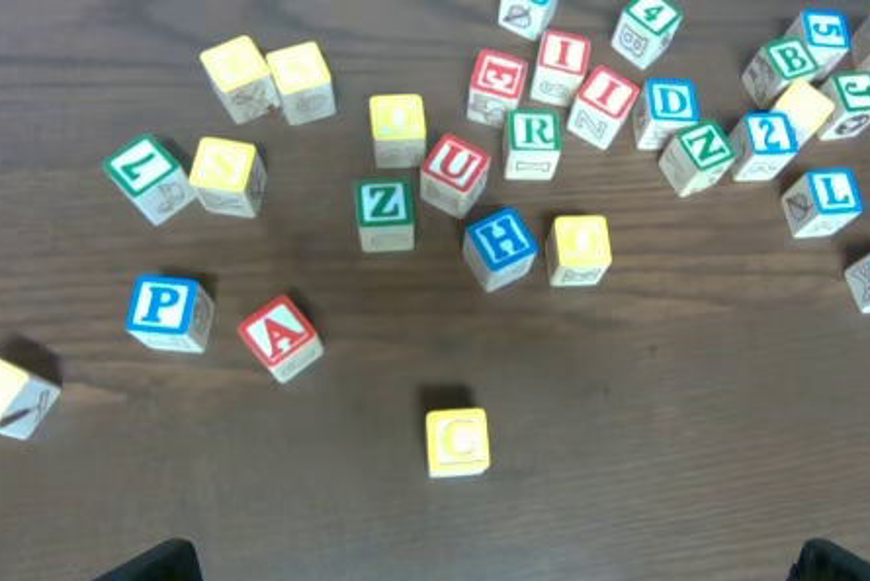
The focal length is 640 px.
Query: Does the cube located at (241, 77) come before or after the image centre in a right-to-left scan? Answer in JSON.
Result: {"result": "after"}
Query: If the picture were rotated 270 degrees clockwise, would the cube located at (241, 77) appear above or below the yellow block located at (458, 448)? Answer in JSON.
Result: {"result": "below"}
